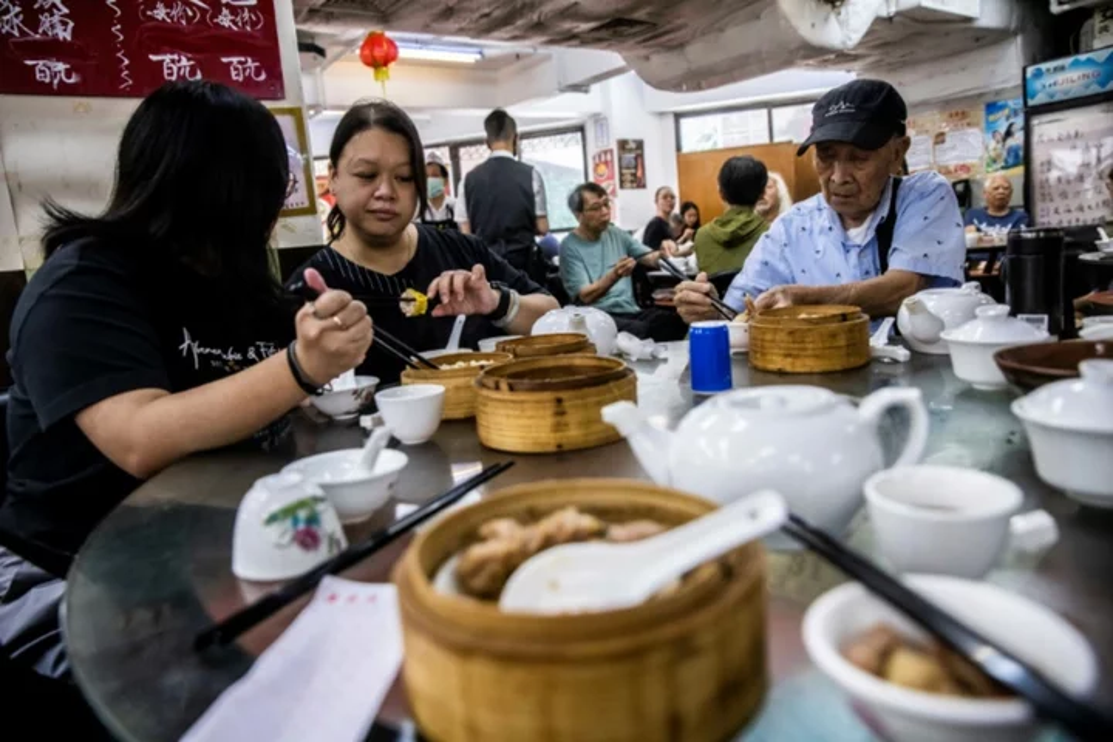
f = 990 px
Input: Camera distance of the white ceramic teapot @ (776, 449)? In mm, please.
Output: 567mm
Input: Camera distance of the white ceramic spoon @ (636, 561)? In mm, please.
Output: 461mm
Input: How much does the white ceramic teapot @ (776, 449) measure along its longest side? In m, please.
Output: 0.188m
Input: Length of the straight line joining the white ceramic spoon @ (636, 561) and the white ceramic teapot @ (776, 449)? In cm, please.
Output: 14.5cm
